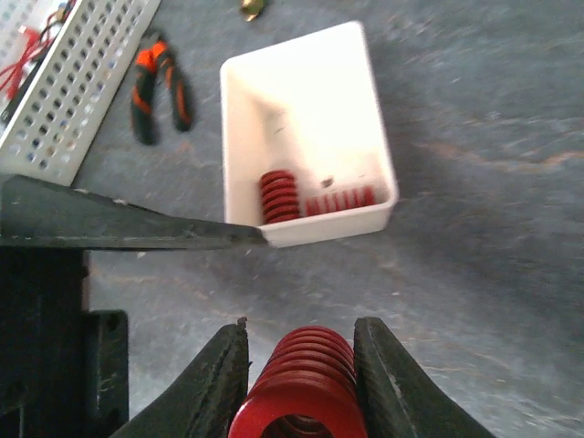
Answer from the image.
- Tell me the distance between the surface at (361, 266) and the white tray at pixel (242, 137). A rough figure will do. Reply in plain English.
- The vector from the surface at (361, 266) to the white tray at pixel (242, 137) has a length of 136 millimetres.
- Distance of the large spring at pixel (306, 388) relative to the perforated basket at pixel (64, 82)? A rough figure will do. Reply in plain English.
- Straight-line distance, the perforated basket at pixel (64, 82) to the large spring at pixel (306, 388): 395 millimetres.
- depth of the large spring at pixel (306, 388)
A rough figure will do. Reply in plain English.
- The large spring at pixel (306, 388) lies at roughly 72 millimetres from the camera.
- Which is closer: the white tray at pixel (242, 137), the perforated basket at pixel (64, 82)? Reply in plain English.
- Between the perforated basket at pixel (64, 82) and the white tray at pixel (242, 137), the nearer to the camera turns out to be the white tray.
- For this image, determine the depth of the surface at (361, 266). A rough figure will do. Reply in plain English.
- The image puts the surface at (361, 266) at a depth of 270 millimetres.
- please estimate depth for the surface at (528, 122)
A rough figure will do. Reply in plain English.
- Relative to the camera, the surface at (528, 122) sits at a depth of 267 millimetres.
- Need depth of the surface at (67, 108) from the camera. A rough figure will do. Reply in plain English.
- The range from the camera to the surface at (67, 108) is 357 millimetres.
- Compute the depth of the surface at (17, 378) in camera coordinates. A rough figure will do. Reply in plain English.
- From the look of it, the surface at (17, 378) is 113 millimetres from the camera.
